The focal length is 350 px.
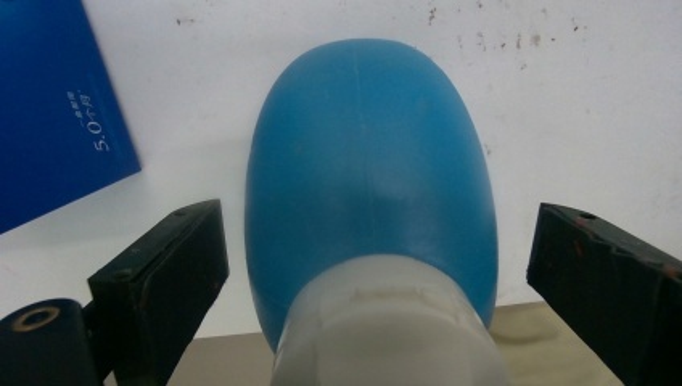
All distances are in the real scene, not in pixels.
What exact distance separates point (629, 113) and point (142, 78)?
296mm

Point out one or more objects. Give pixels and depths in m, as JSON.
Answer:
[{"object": "white sheet", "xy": [579, 103], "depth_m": 0.212}]

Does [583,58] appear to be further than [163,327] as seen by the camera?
Yes

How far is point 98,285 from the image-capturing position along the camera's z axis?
2.38 inches

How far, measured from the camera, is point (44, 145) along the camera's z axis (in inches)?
6.16

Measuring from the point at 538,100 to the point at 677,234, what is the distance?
0.480 feet

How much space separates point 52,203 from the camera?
0.513 feet

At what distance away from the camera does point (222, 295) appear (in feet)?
0.843

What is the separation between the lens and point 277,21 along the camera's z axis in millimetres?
195

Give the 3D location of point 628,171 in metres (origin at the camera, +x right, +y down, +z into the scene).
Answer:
(0.188, -0.015, 0.226)

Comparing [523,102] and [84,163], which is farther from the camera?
[523,102]

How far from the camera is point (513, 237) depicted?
24.3 cm

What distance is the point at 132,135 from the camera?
0.216 m

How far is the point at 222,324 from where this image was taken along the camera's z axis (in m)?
0.267

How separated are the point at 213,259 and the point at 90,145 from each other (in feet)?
0.459

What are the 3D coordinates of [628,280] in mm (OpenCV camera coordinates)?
(56, 17, 68)

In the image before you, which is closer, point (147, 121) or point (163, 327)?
point (163, 327)

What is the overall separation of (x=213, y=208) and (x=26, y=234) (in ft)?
0.763
